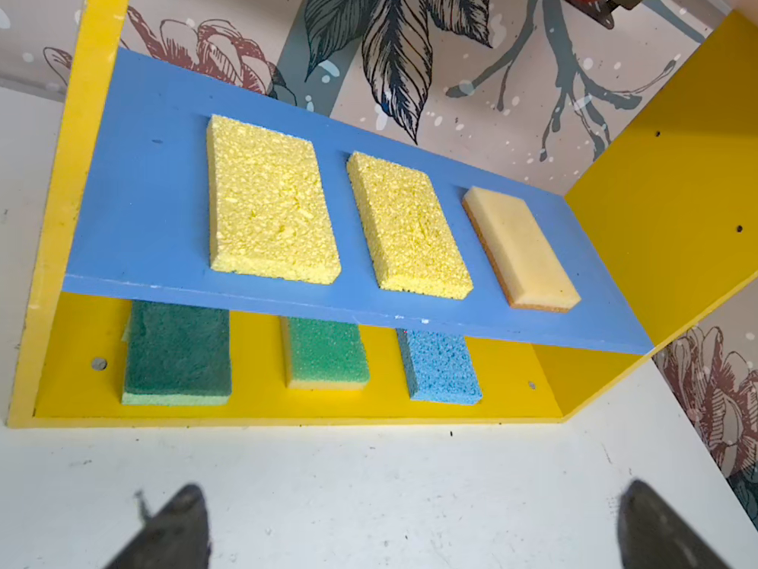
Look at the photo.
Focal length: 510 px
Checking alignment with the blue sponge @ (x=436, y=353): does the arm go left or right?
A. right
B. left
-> A
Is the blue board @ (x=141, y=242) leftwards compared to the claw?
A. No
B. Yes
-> B
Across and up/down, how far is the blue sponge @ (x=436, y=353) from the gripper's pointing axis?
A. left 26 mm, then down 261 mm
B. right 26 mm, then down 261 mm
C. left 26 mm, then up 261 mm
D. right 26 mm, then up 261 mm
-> B
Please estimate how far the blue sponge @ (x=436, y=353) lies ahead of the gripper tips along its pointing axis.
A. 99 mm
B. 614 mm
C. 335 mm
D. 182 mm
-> C
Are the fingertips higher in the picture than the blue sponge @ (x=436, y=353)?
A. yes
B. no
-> B
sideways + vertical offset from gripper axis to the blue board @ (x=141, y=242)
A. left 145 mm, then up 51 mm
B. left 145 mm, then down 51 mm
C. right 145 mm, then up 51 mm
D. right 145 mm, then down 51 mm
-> B
